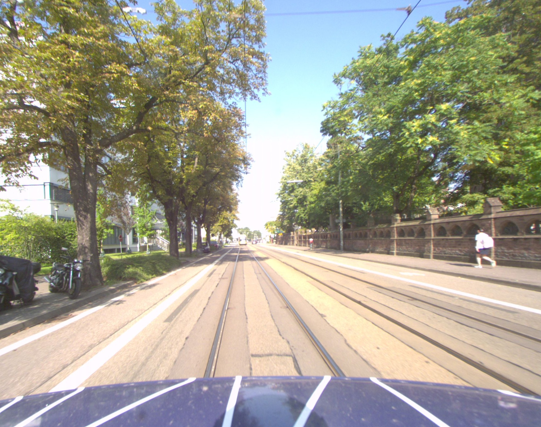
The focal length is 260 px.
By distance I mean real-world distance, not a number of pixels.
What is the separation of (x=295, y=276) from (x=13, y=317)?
9.33 meters

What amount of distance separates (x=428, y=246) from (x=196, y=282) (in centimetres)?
1316

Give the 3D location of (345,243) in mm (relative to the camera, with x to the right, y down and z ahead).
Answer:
(7550, 3218, 27952)

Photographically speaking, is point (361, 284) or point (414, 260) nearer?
point (361, 284)

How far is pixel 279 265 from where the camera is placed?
53.2 ft

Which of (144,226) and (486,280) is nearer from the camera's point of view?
(486,280)

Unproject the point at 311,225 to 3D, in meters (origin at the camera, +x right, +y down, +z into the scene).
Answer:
(7.18, 2.34, 49.84)

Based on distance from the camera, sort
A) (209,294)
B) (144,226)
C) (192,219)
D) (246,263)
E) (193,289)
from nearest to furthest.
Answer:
(209,294)
(193,289)
(246,263)
(144,226)
(192,219)

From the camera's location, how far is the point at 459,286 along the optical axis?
9065 millimetres

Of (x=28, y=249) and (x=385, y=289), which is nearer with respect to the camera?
(x=385, y=289)

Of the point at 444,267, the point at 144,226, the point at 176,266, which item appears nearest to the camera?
the point at 444,267

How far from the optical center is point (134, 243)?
37.5 metres

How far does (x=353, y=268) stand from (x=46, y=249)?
19.8 metres

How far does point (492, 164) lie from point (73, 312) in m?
21.8

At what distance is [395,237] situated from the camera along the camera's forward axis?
19151mm

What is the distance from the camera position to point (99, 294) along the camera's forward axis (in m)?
7.77

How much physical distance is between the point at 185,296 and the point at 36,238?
1286 cm

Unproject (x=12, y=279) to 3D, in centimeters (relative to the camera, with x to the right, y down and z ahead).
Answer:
(-607, 152, 534)

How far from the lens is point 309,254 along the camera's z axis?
26995 millimetres

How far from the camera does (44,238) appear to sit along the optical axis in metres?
14.1

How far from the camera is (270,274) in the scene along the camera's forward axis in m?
12.1

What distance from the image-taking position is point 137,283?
9849 mm

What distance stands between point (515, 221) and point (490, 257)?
5.37ft
